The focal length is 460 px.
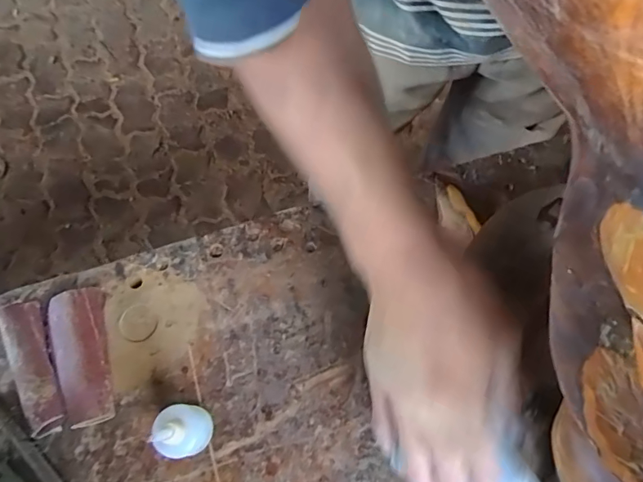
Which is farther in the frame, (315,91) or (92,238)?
(92,238)

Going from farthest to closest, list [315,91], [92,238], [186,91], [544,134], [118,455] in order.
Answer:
[186,91] → [92,238] → [544,134] → [118,455] → [315,91]

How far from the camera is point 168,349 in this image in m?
0.415

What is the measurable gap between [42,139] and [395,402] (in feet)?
4.516

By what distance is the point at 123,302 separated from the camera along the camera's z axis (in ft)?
1.411

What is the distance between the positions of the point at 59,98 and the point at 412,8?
1.282 meters

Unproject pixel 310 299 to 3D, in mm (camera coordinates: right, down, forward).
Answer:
(-11, 54, 427)

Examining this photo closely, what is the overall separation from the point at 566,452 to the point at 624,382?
51 mm

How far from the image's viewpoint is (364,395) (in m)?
0.399

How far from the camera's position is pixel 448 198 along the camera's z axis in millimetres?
409

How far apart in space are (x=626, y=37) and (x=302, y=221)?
35.8 cm

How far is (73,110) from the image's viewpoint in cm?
136.0

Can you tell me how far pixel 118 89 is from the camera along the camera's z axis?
1391 millimetres

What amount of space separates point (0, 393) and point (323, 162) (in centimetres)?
36.4

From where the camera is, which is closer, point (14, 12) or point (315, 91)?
point (315, 91)

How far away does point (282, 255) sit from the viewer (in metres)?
0.442

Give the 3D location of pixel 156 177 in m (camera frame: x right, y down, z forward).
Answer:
(-0.455, -0.175, 1.272)

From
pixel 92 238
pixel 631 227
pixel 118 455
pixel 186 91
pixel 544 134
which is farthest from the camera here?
pixel 186 91

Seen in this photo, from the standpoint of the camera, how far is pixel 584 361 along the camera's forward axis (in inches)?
8.13

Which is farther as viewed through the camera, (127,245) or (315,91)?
(127,245)

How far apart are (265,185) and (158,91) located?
0.472m

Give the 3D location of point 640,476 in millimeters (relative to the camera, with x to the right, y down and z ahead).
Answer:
(141, 104, 204)

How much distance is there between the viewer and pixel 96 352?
1.300 ft
